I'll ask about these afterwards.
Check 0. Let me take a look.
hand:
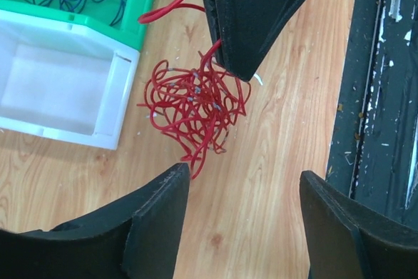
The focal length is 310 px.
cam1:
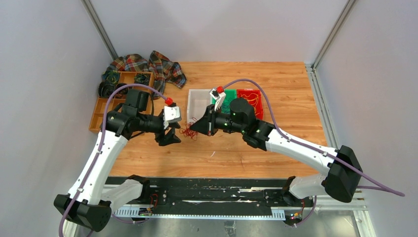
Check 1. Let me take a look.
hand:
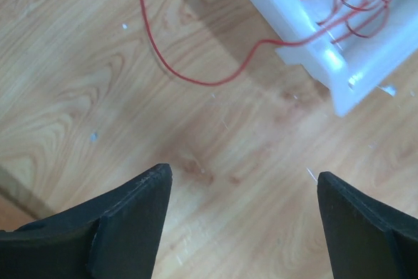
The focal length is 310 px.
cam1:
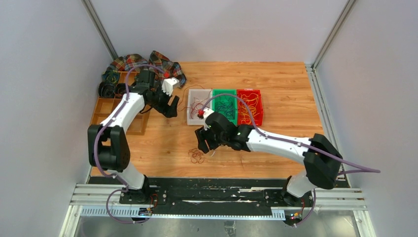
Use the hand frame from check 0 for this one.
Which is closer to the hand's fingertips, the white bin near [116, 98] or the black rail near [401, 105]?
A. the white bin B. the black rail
A.
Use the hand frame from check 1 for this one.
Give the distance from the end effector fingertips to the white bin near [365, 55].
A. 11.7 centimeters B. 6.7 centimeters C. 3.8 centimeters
A.
